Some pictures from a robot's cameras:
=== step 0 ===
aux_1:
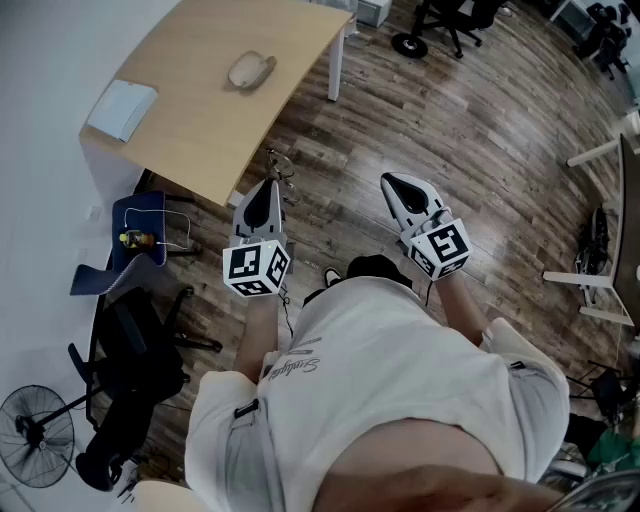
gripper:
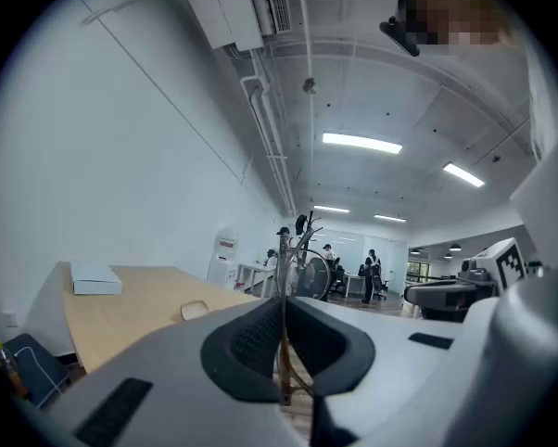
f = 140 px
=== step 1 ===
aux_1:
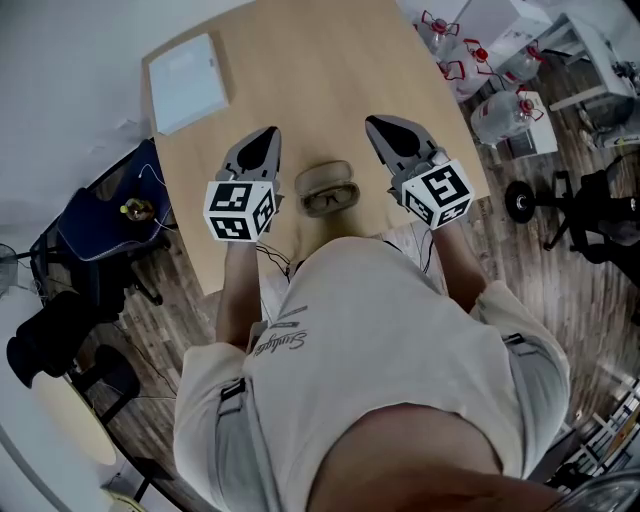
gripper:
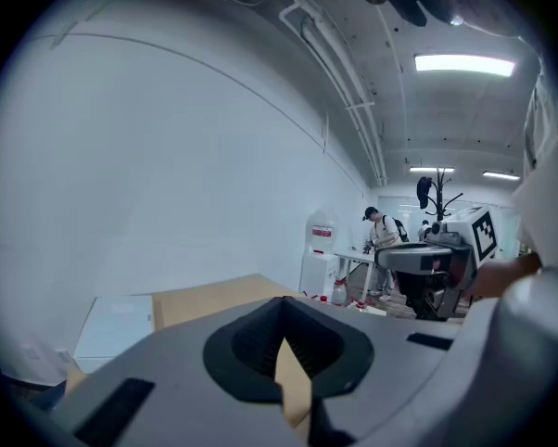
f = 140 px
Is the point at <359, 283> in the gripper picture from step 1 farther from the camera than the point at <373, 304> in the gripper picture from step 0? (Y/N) N
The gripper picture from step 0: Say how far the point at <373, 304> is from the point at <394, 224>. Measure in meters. around 3.30 m
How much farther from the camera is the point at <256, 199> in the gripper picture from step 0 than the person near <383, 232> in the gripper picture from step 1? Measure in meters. 1.01 m
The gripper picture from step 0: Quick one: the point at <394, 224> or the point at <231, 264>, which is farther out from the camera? the point at <394, 224>
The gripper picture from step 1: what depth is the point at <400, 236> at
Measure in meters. around 1.83 m
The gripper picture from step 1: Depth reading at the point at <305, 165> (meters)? around 1.38 m
